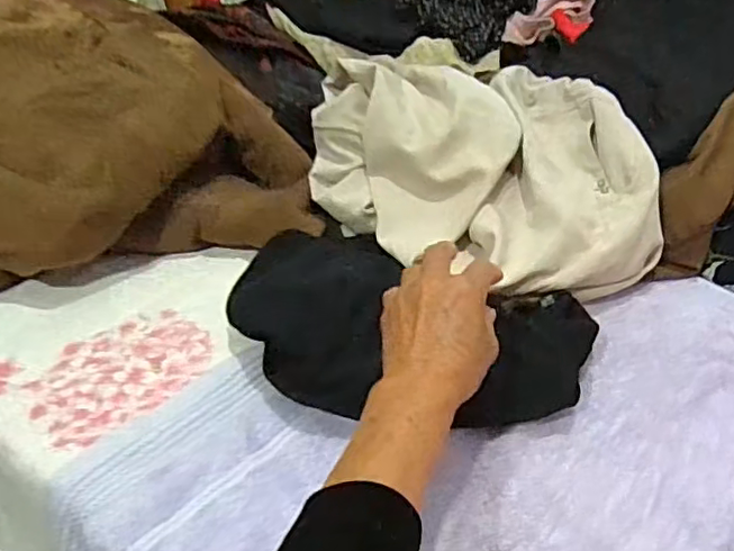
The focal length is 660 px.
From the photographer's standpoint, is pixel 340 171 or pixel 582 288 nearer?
pixel 582 288

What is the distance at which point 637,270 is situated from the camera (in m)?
0.61

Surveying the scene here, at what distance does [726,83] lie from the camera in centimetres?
72.0

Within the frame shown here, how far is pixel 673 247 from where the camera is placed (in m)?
0.64

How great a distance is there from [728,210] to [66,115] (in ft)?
2.11

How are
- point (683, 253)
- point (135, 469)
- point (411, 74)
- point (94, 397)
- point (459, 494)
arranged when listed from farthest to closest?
point (411, 74) → point (683, 253) → point (94, 397) → point (135, 469) → point (459, 494)

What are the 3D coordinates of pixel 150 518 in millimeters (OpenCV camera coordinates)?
(-146, 172, 491)

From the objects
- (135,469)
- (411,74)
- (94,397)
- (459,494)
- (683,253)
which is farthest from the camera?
(411,74)

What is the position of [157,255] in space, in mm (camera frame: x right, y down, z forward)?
(-194, -16, 701)

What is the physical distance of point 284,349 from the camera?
0.55 metres

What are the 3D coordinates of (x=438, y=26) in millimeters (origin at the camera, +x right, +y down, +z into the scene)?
(111, -357, 986)

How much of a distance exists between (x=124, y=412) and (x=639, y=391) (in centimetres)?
42.2

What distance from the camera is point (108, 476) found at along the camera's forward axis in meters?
0.52

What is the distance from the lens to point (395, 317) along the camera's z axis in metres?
0.45

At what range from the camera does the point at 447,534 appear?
1.467 ft

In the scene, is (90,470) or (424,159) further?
(424,159)

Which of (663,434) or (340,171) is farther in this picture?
(340,171)

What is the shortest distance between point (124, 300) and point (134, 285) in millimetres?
20

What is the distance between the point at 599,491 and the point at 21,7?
796 millimetres

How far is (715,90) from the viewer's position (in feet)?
2.33

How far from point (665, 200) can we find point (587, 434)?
0.903 ft

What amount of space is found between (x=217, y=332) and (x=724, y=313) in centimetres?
48.2

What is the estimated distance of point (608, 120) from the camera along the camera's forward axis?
25.00 inches
